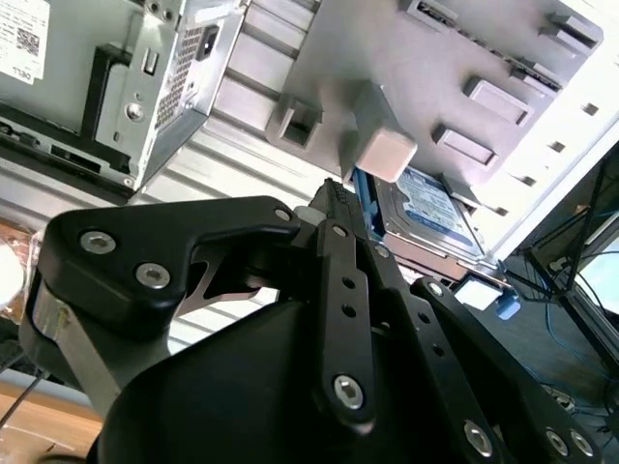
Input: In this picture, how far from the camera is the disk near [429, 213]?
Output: 289 mm
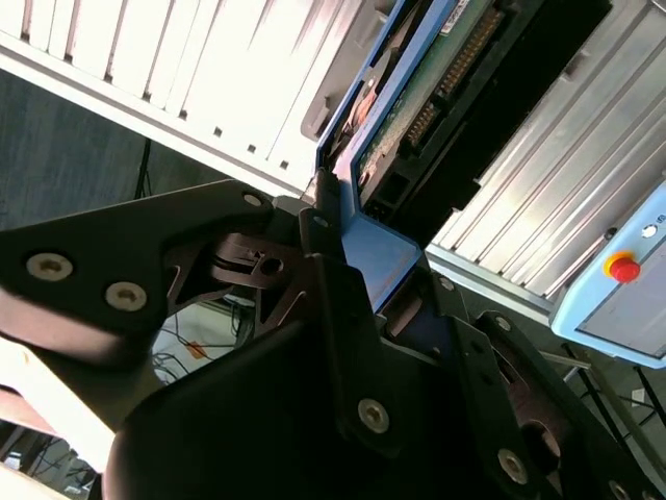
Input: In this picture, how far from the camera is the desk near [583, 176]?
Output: 475 mm
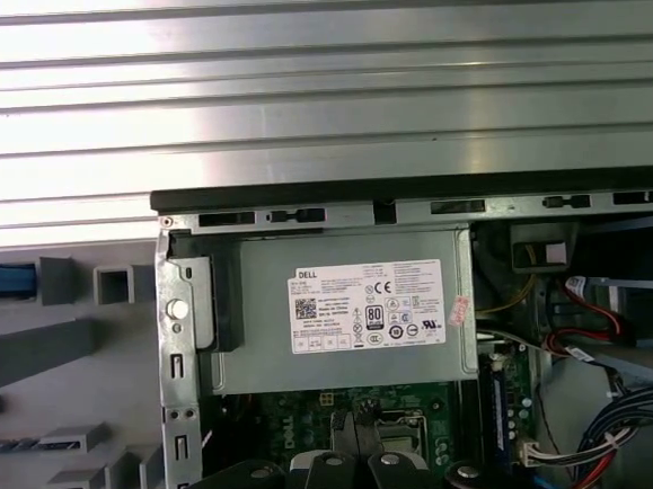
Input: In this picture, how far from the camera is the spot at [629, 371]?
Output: 263 mm
